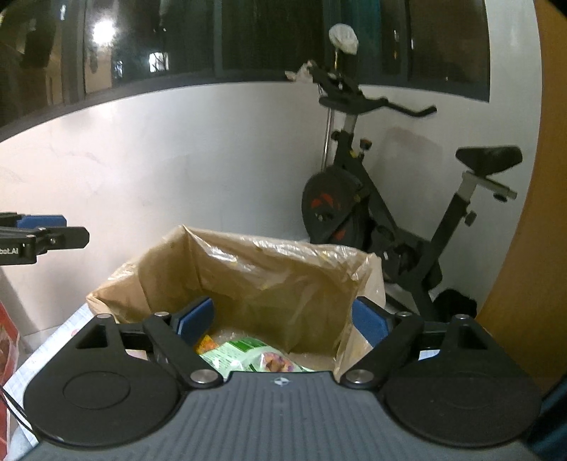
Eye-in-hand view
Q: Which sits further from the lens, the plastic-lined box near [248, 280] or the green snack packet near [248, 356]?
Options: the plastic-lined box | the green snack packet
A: the plastic-lined box
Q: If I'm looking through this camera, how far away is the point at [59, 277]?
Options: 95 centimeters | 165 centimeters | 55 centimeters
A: 95 centimeters
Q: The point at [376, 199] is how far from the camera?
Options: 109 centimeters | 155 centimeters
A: 109 centimeters
